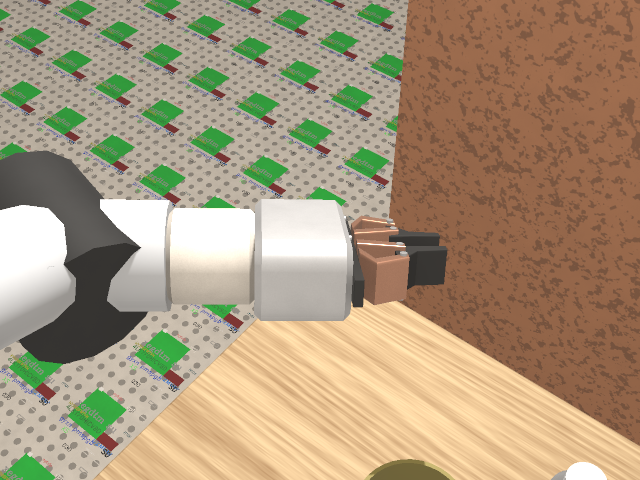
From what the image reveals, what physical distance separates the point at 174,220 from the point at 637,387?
0.612 m

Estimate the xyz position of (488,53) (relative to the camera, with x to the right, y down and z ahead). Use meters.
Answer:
(0.152, -0.168, 0.764)

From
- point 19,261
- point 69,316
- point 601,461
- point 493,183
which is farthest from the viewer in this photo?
point 493,183

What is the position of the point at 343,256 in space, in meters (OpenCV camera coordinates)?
(0.014, 0.009, 0.488)

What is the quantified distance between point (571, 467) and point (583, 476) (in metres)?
0.010

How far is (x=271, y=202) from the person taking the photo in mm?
553

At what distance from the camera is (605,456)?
726 mm

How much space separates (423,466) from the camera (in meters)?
0.621

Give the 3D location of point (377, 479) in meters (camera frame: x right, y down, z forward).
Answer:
(0.042, 0.176, 0.625)

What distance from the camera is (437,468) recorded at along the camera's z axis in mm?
617

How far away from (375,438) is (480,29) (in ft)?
1.221

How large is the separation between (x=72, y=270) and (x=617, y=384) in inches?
26.32

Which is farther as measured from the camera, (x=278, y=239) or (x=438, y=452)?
(x=438, y=452)

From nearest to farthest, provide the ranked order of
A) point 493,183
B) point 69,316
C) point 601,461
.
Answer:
point 69,316 < point 601,461 < point 493,183

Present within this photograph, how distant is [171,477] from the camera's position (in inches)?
28.08

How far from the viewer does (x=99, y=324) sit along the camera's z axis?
51.3cm

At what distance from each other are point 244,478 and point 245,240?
0.289 metres

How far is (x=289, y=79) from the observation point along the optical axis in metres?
2.572

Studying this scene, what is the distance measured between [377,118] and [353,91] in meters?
0.139

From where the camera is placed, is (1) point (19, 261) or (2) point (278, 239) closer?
(1) point (19, 261)

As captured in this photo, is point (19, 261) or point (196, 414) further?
point (196, 414)

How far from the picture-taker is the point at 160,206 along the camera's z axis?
51.3 cm

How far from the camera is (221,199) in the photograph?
2.240 meters
